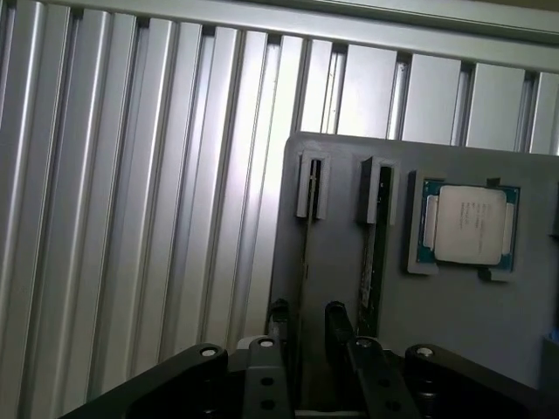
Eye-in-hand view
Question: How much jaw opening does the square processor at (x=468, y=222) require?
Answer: 5.2 centimeters

